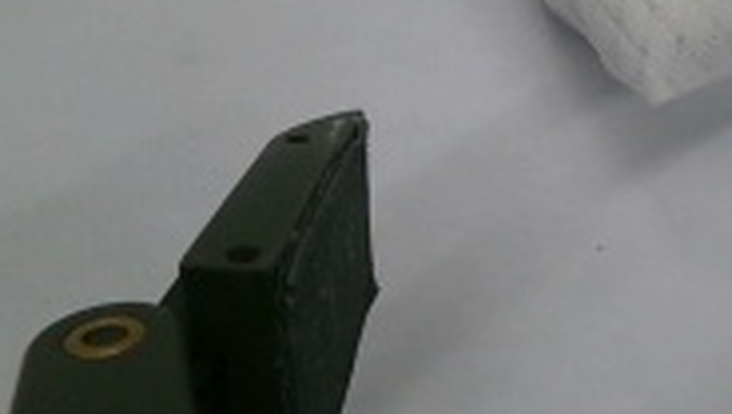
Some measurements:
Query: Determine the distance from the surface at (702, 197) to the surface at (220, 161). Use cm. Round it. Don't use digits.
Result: nine centimetres
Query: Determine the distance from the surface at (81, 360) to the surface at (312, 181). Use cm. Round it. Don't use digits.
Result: three centimetres
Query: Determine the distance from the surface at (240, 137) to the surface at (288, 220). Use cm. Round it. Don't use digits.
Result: seven centimetres
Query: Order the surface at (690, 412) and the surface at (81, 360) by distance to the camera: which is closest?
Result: the surface at (81, 360)
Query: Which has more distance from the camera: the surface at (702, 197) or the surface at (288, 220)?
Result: the surface at (702, 197)
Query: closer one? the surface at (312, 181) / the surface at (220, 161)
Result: the surface at (312, 181)
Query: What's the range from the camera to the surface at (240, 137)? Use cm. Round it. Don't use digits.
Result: fifteen centimetres
